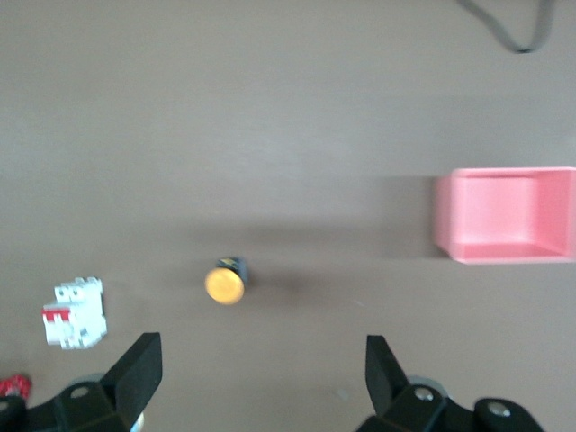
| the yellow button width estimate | 0.04 m |
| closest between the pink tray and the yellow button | the yellow button |
